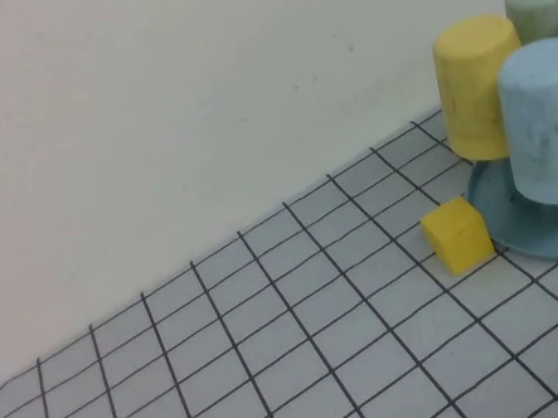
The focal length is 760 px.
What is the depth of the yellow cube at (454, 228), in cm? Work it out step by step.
True size ≈ 5.4 cm
Edge pixels: (441, 205), (475, 264)
Size in pixels = sqrt((475 - 441)^2 + (264 - 205)^2) = 68 px
Distance = focal length * true size / size in pixels = 760 * 5.4 / 68 = 60.4 cm
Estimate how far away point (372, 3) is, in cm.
72.3
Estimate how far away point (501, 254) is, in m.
0.608
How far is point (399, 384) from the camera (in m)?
0.537
